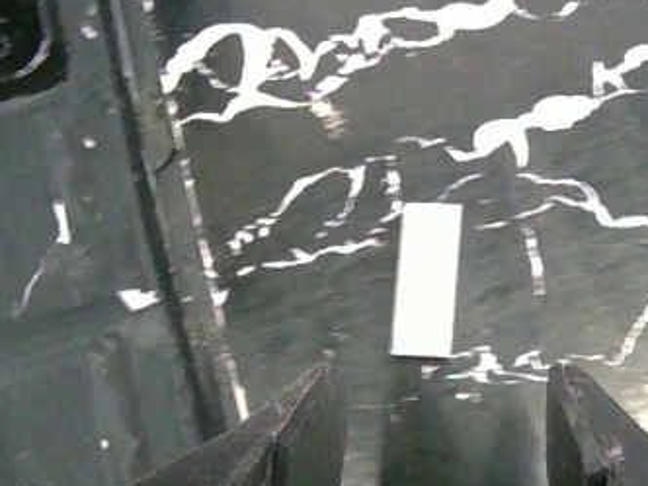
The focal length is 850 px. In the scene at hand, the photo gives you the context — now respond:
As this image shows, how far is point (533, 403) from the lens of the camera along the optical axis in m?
0.179

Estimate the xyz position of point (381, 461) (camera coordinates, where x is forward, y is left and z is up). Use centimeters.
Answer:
(18.3, -1.3, -4.7)

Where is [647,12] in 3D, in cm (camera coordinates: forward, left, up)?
(20.2, -8.0, 5.7)

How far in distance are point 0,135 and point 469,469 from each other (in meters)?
0.144

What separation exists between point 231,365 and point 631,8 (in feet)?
0.425

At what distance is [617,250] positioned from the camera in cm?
18.5

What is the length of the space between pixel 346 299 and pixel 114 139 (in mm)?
74

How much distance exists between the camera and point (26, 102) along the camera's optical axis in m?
0.233

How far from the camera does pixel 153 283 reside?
211 mm

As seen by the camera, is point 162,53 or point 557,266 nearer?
point 557,266

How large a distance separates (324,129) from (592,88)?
6.5 centimetres

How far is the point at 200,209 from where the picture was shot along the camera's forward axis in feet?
0.690

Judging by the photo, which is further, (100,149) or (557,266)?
(100,149)

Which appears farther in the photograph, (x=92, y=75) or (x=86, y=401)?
(x=92, y=75)

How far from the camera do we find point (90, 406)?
0.671 feet

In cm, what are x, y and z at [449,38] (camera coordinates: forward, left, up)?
(21.1, -3.2, 5.1)

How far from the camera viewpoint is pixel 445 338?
0.181 metres

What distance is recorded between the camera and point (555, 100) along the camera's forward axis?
0.655 feet

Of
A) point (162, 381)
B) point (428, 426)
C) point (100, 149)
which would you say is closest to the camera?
point (428, 426)

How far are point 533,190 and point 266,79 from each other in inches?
2.84

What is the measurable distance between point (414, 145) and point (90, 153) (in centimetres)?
8.1

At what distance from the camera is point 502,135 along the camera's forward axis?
200 millimetres

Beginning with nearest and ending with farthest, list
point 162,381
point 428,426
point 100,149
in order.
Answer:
point 428,426 < point 162,381 < point 100,149
